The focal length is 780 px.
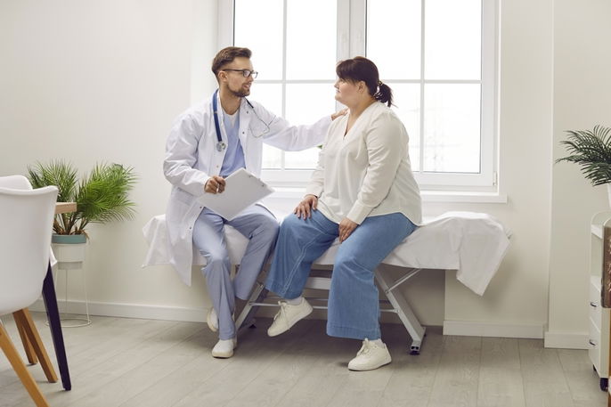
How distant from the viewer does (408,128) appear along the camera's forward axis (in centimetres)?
411

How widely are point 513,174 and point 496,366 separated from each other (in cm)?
99

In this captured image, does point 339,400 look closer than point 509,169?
Yes

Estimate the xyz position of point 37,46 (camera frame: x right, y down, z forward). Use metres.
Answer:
(-1.46, -0.86, 4.28)

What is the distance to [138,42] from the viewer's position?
4.11 m

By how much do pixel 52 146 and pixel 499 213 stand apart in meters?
2.40

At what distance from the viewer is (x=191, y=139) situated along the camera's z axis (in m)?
3.57

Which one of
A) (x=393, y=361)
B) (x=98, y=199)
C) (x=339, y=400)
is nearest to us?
(x=339, y=400)

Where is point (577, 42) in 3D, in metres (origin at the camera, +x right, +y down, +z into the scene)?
(1.20, -0.71, 3.44)

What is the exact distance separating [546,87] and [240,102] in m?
1.44

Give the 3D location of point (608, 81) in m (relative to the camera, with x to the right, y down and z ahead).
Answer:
(1.33, -0.53, 3.42)

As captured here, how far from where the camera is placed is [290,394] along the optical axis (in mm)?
2768

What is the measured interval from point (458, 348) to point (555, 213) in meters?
0.74

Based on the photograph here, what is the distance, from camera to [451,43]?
407 cm

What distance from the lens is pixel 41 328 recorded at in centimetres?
384

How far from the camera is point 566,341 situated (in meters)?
3.48

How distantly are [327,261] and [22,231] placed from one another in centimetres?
145

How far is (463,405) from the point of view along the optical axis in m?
2.65

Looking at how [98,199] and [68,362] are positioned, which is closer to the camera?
[68,362]

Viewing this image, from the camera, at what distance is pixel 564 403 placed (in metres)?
2.67

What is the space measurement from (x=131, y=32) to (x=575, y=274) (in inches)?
99.5

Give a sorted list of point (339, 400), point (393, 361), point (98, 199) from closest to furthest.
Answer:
point (339, 400) → point (393, 361) → point (98, 199)
